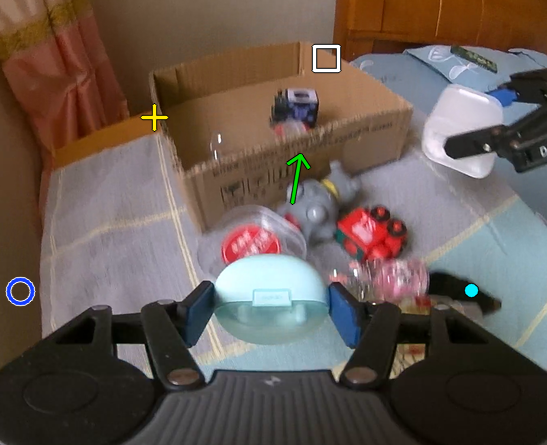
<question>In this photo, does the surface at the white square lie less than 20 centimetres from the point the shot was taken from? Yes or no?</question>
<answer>no</answer>
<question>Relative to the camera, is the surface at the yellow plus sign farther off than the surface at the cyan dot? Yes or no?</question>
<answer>yes</answer>
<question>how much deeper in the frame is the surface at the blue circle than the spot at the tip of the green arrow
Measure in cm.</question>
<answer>13.5 centimetres</answer>
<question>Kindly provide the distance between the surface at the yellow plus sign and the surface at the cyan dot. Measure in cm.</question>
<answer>44.2 centimetres</answer>
